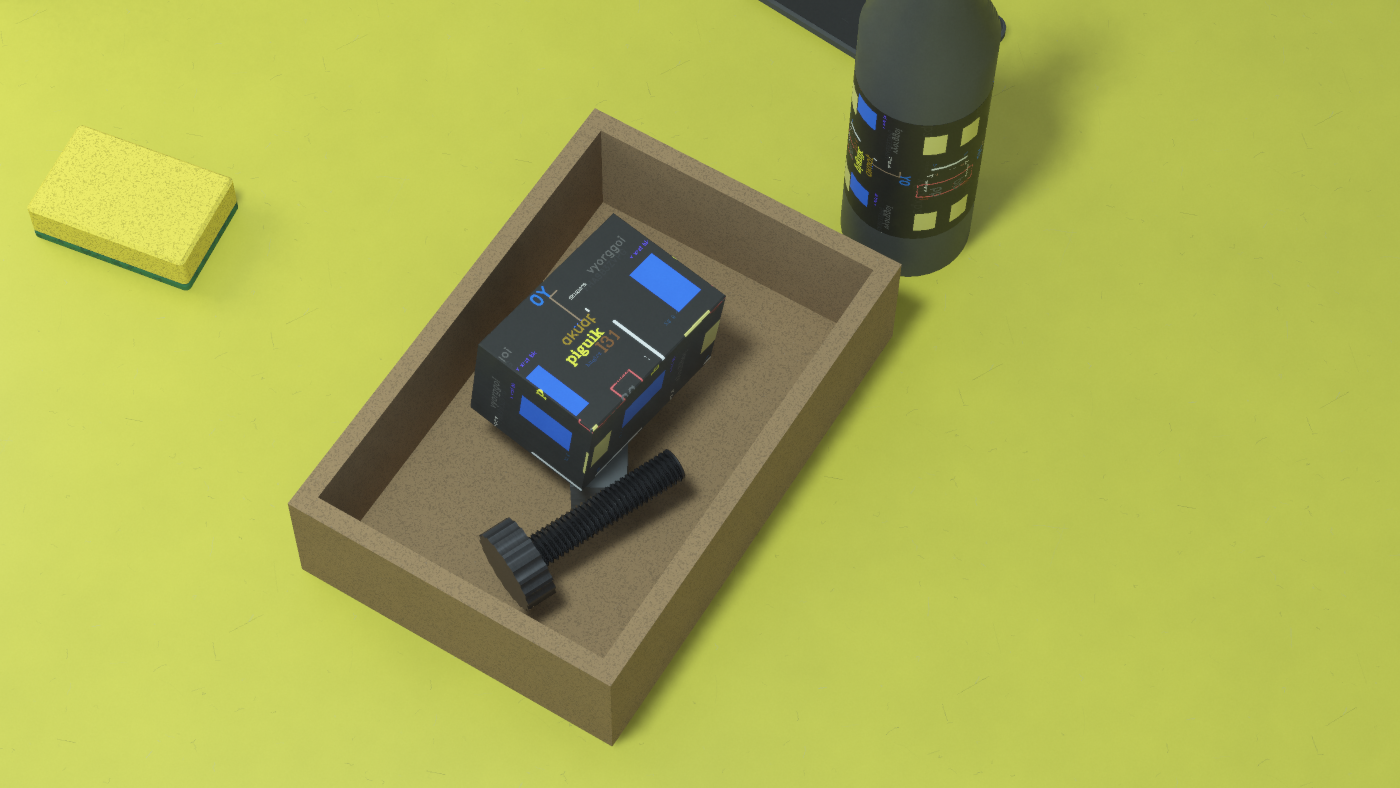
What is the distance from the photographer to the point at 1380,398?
5.632 ft

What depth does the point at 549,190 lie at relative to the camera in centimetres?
169.1

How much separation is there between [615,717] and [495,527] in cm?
12.1

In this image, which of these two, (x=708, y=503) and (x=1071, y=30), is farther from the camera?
(x=1071, y=30)

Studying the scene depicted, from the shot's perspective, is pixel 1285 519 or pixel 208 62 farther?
pixel 208 62

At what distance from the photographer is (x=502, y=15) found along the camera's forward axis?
1.847m

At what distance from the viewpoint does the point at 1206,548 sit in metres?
1.667

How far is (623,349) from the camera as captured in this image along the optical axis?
1608mm

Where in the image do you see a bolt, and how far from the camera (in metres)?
[571,529], 1.619 metres

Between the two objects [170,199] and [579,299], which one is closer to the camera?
[579,299]

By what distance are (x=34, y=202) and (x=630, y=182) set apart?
342 millimetres

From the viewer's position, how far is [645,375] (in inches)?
63.05

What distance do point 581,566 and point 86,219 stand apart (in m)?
0.354

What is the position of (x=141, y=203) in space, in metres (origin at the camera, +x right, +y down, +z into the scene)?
(-0.320, -0.109, 1.738)

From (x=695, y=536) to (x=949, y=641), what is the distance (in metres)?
0.159

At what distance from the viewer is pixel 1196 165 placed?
179.7 centimetres

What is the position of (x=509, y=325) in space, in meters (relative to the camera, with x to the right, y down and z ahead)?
(-0.101, -0.036, 1.606)

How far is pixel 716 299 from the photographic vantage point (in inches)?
64.23
